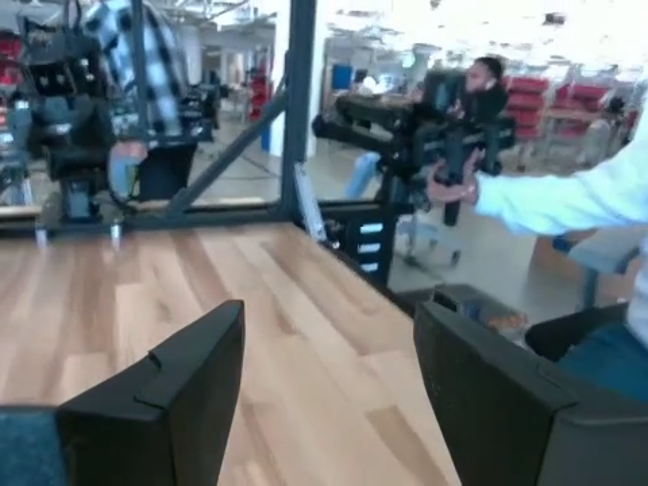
Question: The surface at (x=529, y=249) vs the surface at (x=290, y=68), which is nearer the lens? Tell me briefly.
Answer: The surface at (x=290, y=68), it seems.

Question: How far away from the viewer does the surface at (x=273, y=239) sit? Answer in millimeters. Tell me briefly.
Answer: 734 millimeters, roughly.

Question: Guess how far the surface at (x=165, y=209) is from the lens. Answer in millimeters. Tell me briefly.
Answer: Depth: 746 millimeters.

Question: Less than 7000 millimeters from the camera: is that where the surface at (x=447, y=23) is? True or false?
Answer: True.

Question: Which is closer to where the photo was taken from, the surface at (x=208, y=211) or the surface at (x=74, y=122)? Answer in a sentence.
Answer: The surface at (x=74, y=122) is nearer.

Question: I'm wondering how far the surface at (x=208, y=211) is from the surface at (x=165, y=209). Answer in millimeters. Tell me briefly.
Answer: Straight line: 80 millimeters.

